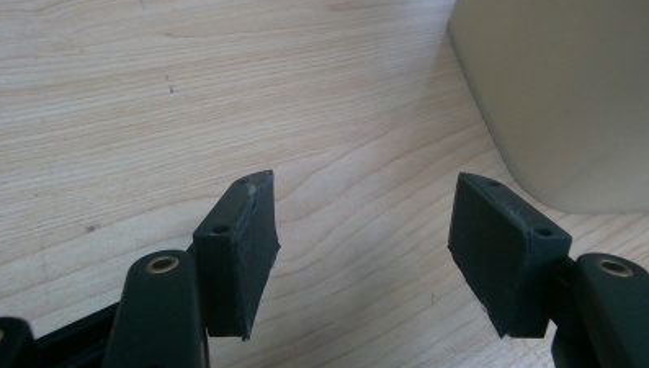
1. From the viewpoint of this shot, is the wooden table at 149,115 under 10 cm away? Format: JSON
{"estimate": false}
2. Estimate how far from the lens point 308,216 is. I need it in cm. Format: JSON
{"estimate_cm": 13.7}
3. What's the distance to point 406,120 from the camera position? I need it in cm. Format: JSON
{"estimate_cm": 16.6}
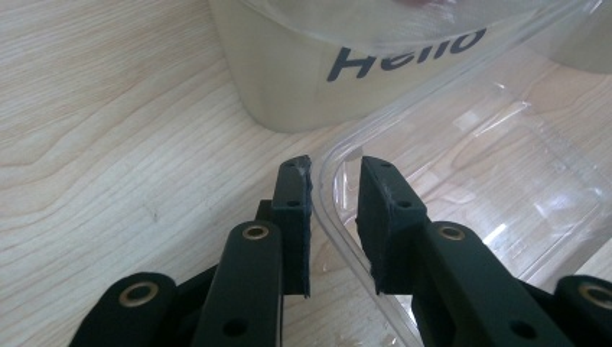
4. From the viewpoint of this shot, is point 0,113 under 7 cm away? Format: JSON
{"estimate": false}
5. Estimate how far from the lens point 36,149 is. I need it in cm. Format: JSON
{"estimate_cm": 15.2}
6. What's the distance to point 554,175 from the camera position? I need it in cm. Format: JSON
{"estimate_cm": 16.9}
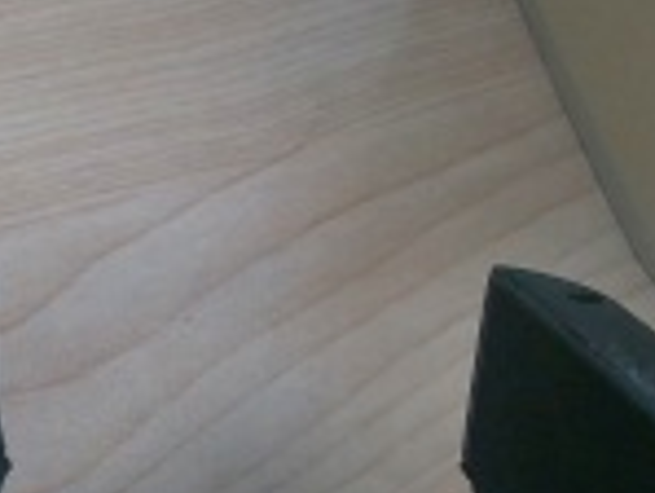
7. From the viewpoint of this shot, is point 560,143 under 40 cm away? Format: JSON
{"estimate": true}
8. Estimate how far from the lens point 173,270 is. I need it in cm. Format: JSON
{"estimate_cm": 14.3}
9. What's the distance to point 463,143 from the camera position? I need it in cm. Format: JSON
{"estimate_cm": 17.2}
